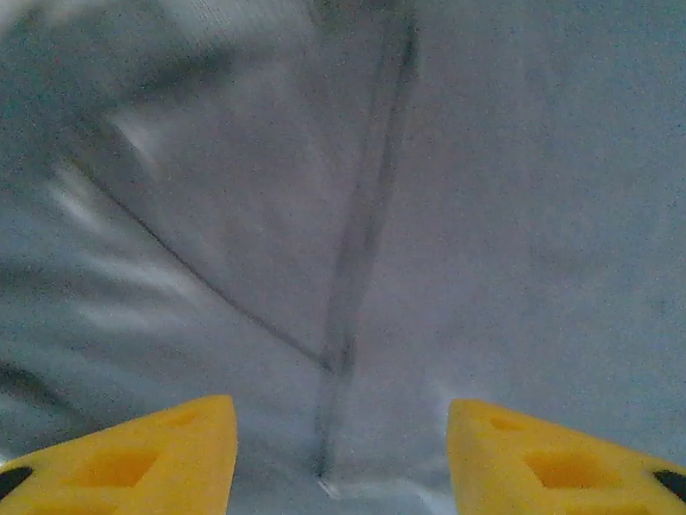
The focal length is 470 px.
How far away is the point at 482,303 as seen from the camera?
0.192 m

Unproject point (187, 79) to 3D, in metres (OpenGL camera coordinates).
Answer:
(-0.044, 0.050, -0.131)

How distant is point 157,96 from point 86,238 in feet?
0.148

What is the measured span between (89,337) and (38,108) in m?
0.066

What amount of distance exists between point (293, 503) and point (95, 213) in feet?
0.434

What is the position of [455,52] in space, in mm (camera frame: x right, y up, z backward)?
(38, 69, -159)

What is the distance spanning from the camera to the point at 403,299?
0.583 ft

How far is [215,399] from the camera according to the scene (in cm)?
8.8

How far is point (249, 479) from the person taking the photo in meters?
0.175

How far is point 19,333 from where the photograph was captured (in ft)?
0.437

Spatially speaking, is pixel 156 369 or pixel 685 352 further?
pixel 685 352

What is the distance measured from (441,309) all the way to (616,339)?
105mm

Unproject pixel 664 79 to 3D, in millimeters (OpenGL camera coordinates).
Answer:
(134, 74, -195)

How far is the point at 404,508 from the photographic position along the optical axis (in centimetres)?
20.9

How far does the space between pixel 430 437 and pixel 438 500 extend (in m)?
0.036

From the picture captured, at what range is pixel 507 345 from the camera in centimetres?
20.4

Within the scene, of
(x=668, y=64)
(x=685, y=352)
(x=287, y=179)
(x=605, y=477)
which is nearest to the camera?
(x=605, y=477)

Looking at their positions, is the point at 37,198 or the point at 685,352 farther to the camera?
the point at 685,352

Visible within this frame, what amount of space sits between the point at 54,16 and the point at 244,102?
0.052 m

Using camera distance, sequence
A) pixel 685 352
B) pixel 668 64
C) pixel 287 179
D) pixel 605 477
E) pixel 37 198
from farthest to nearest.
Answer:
pixel 685 352 > pixel 668 64 > pixel 287 179 > pixel 37 198 > pixel 605 477

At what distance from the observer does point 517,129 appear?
0.577 ft

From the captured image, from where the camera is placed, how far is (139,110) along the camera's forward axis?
12.9cm

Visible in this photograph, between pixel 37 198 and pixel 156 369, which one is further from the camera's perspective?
pixel 156 369
